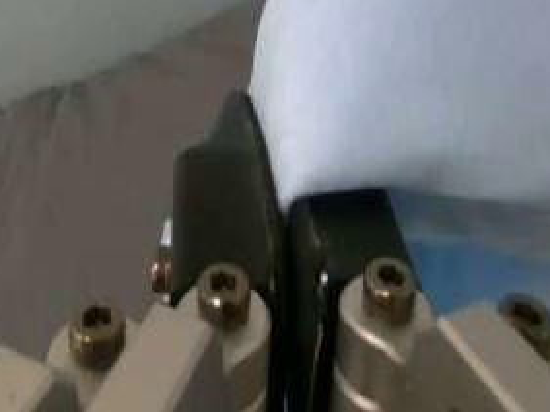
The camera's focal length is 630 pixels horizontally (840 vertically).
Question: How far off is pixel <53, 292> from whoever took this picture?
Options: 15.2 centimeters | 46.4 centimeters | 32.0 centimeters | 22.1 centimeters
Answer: 46.4 centimeters

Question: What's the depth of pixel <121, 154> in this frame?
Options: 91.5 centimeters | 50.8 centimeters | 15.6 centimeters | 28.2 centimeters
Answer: 50.8 centimeters

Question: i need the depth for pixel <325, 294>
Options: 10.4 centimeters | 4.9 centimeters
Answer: 10.4 centimeters

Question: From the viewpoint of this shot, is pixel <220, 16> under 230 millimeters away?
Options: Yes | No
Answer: No

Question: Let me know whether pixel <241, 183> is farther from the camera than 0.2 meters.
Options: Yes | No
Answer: No

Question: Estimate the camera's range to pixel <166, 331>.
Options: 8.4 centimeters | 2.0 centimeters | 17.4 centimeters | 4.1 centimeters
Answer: 8.4 centimeters

